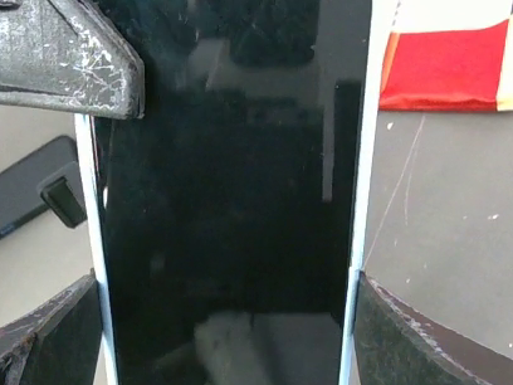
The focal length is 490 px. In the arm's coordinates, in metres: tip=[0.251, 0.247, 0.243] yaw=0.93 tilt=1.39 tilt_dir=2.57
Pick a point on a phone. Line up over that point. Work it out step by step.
Phone: pixel (225, 198)
Going straight down, the gripper lands at: (231, 287)
Error right in the picture ≈ 0.008 m
Error up in the picture ≈ 0.013 m
Picture right, in the arm's axes = (cos(yaw), sin(yaw)) = (cos(0.93), sin(0.93)) = (0.598, 0.802)
Picture up, in the arm's axes = (-sin(yaw), cos(yaw)) = (-0.802, 0.598)
Move = error right * picture right + error up * picture up = 0.008 * (0.598, 0.802) + 0.013 * (-0.802, 0.598) = (-0.006, 0.014) m
Target = tip + move = (0.251, 0.247) + (-0.006, 0.014) = (0.245, 0.261) m
Distance to move = sqrt((-0.006)^2 + 0.014^2) = 0.015 m
Lined up to begin with (within 0.02 m)? 0.015 < 0.02, so yes
